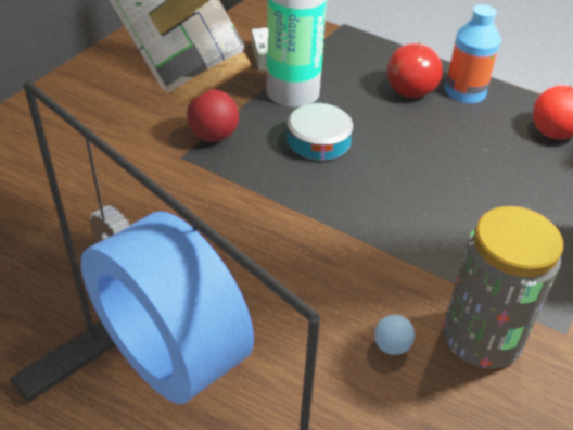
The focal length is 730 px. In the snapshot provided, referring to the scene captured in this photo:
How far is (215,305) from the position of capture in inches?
16.51

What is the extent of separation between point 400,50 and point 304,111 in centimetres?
17.9

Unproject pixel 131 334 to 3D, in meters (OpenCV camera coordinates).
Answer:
(-0.102, 0.079, 0.486)

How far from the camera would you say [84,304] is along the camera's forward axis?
26.78 inches

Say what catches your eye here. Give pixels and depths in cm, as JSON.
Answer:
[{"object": "can", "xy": [319, 131], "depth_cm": 93.5}, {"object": "bottle", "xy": [473, 57], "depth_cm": 100.6}, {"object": "jar", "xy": [190, 43], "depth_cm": 66.4}]

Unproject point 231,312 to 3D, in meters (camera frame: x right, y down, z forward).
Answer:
(-0.032, 0.057, 0.426)

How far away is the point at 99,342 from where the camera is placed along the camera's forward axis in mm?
717

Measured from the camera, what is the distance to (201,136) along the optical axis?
941 millimetres

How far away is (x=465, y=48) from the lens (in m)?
1.006

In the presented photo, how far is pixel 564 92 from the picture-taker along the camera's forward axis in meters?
0.963

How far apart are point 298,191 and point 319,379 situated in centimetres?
27.5

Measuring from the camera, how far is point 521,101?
3.498 ft

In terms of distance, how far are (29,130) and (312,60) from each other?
0.380 meters

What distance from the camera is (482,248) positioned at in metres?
0.633

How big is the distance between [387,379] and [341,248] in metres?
0.182
